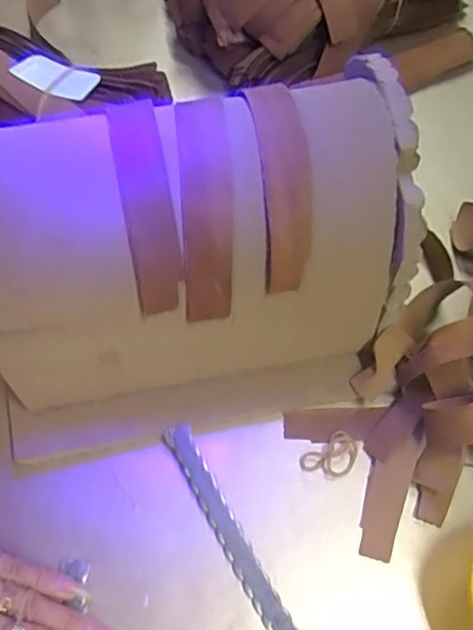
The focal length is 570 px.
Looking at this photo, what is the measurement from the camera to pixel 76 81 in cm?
37.0

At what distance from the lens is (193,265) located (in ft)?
0.826

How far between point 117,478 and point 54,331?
0.083 m

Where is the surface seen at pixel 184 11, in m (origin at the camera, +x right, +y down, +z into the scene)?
(-0.034, -0.185, 0.412)

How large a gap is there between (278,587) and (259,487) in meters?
0.051

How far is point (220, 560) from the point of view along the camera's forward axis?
10.47 inches

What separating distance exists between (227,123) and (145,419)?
0.145 metres

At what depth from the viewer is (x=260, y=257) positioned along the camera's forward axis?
9.98 inches

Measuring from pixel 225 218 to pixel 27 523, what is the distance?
0.178 meters

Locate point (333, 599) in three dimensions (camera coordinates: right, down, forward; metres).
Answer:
(0.048, 0.144, 0.262)

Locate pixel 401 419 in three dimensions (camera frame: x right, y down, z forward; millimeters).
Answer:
(88, 60, 299)

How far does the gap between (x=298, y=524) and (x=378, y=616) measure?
0.194ft

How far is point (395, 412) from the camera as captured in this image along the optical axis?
30.2cm

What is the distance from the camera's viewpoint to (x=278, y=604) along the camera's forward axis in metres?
0.255

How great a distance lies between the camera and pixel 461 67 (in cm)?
42.5

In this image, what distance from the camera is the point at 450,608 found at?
26.1cm

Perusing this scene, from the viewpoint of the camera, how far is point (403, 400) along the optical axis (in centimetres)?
30.4

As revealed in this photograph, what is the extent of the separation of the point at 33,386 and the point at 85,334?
3.9 centimetres
